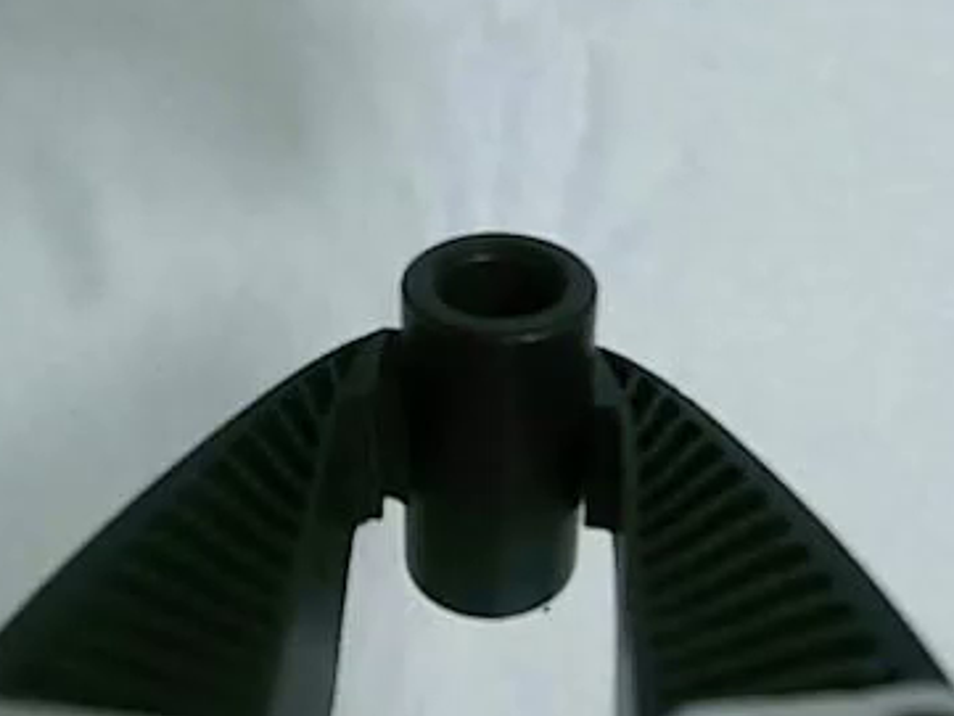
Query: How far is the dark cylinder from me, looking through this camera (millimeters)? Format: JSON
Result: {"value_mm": 117}
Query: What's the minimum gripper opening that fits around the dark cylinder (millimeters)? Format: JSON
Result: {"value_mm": 19}
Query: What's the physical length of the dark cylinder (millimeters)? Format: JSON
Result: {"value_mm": 42}
